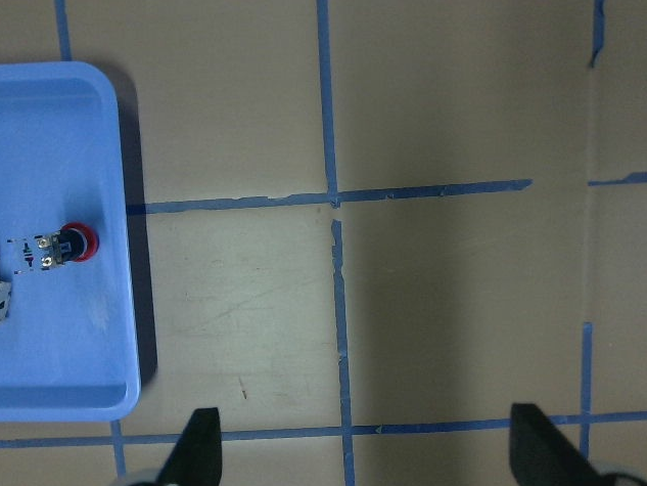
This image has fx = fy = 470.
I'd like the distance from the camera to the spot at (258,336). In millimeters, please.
471 millimeters
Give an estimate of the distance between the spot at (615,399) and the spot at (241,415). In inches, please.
14.9 inches
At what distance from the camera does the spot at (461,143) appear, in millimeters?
438 millimeters
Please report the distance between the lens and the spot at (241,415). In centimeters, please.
48.5 centimeters
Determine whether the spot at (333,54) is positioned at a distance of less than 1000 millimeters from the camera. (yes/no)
yes
